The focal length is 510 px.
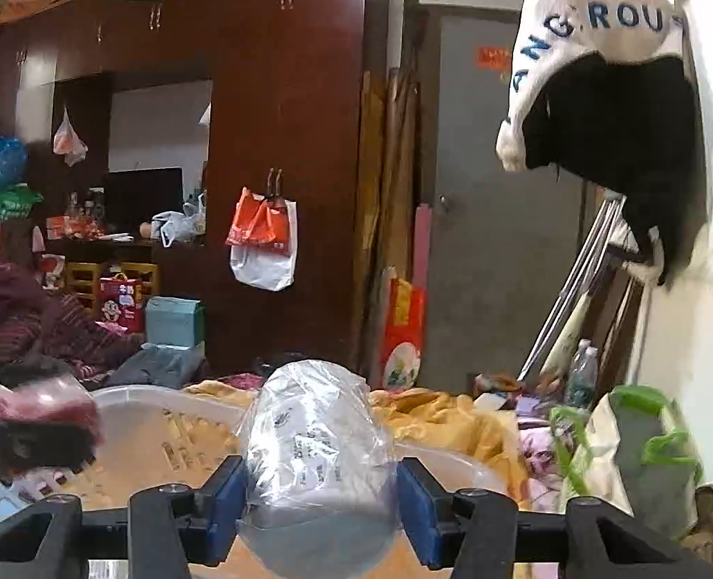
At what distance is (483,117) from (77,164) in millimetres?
2458

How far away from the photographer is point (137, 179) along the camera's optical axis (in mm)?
2919

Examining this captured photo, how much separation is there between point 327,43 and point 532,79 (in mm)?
1522

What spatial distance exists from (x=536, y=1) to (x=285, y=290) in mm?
1774

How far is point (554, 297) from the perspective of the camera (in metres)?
2.517

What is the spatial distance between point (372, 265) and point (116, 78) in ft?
6.382

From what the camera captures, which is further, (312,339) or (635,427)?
(312,339)

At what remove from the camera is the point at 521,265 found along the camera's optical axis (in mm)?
2532

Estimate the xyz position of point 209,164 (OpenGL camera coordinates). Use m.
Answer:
(-0.732, 0.641, -2.492)

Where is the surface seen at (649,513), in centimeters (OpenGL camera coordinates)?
(39.0, -27.9, -55.1)

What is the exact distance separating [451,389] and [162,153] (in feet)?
7.233

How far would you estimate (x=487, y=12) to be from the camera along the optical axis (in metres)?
2.458

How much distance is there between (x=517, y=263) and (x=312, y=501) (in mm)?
2571

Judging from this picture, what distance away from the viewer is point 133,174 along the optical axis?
2929mm

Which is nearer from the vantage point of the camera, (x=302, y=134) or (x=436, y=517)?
(x=436, y=517)

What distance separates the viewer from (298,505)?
108 mm

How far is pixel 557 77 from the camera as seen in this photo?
1025 mm

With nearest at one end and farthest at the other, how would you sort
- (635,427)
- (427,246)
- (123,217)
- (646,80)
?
(635,427) → (646,80) → (427,246) → (123,217)

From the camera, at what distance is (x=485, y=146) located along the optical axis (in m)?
2.484

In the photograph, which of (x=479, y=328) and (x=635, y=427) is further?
(x=479, y=328)

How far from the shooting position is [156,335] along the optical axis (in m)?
2.504

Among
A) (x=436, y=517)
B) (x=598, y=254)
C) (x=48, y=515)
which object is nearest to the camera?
(x=48, y=515)

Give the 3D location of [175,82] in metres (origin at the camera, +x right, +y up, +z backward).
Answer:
(-1.069, 1.281, -2.829)
